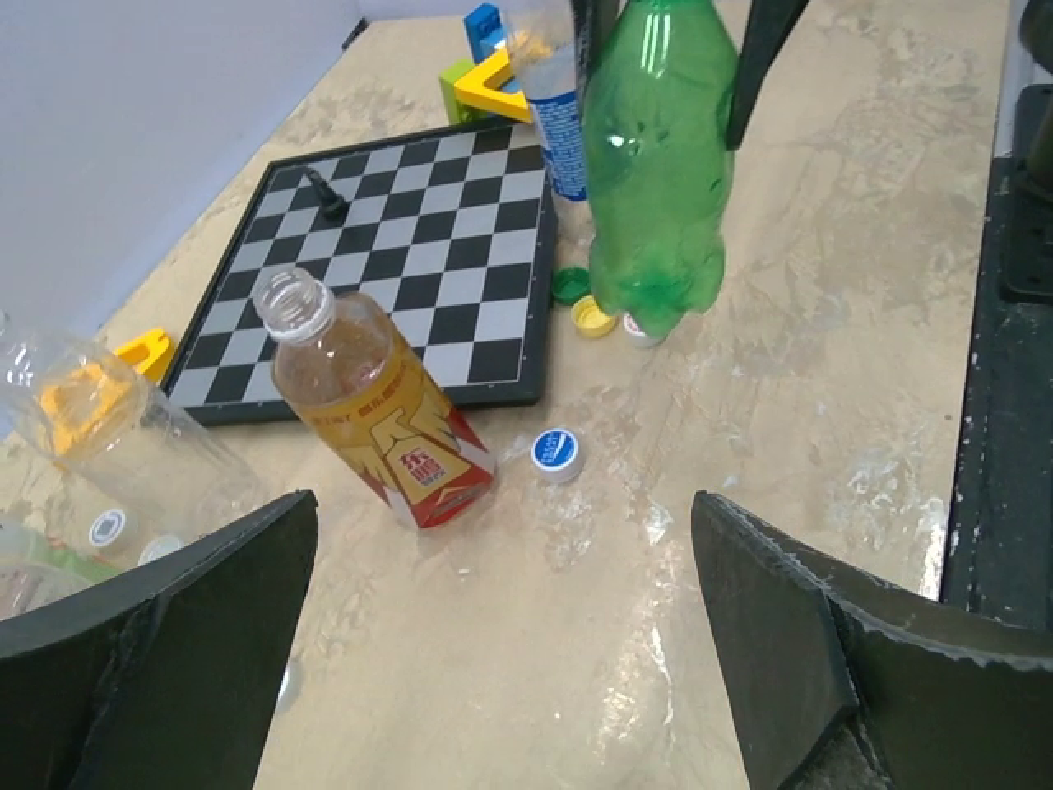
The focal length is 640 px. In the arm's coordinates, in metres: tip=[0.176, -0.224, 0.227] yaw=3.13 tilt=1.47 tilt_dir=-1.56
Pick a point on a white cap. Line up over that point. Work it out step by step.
White cap: at (556, 456)
Where the gripper would land: (638, 694)
Error right in the picture ≈ -0.034 m
Error up in the picture ≈ 0.132 m
Picture right, in the arm's axes = (cos(yaw), sin(yaw)) = (cos(3.13), sin(3.13)) = (-1.000, 0.012)
Picture up, in the arm's axes = (-sin(yaw), cos(yaw)) = (-0.012, -1.000)
Move = error right · picture right + error up · picture up = -0.034 · (-1.000, 0.012) + 0.132 · (-0.012, -1.000) = (0.032, -0.132) m
New position = tip + move = (0.176, -0.224) + (0.032, -0.132) = (0.208, -0.356) m
Length of the move = √(0.032² + (-0.132)²) = 0.136 m
Lined up to begin with (within 0.02 m)? 0.136 ≥ 0.02, so no
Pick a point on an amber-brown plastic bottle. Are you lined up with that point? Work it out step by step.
Amber-brown plastic bottle: at (352, 379)
Where the gripper would land: (638, 694)
Error right in the picture ≈ -0.094 m
Error up in the picture ≈ 0.108 m
Picture right, in the arm's axes = (cos(yaw), sin(yaw)) = (cos(3.13), sin(3.13)) = (-1.000, 0.012)
Picture up, in the arm's axes = (-sin(yaw), cos(yaw)) = (-0.012, -1.000)
Move = error right · picture right + error up · picture up = -0.094 · (-1.000, 0.012) + 0.108 · (-0.012, -1.000) = (0.093, -0.109) m
New position = tip + move = (0.176, -0.224) + (0.093, -0.109) = (0.269, -0.333) m
Length of the move = √(0.093² + (-0.109)²) = 0.143 m
Lined up (within 0.02 m)? 0.143 ≥ 0.02, so no
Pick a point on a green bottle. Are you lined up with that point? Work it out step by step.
Green bottle: at (660, 86)
Where the gripper would land: (638, 694)
Error right in the picture ≈ 0.054 m
Error up in the picture ≈ 0.140 m
Picture right, in the arm's axes = (cos(yaw), sin(yaw)) = (cos(3.13), sin(3.13)) = (-1.000, 0.012)
Picture up, in the arm's axes = (-sin(yaw), cos(yaw)) = (-0.012, -1.000)
Move = error right · picture right + error up · picture up = 0.054 · (-1.000, 0.012) + 0.140 · (-0.012, -1.000) = (-0.056, -0.139) m
New position = tip + move = (0.176, -0.224) + (-0.056, -0.139) = (0.120, -0.363) m
Length of the move = √((-0.056)² + (-0.139)²) = 0.150 m
Lined up (within 0.02 m)? 0.150 ≥ 0.02, so no
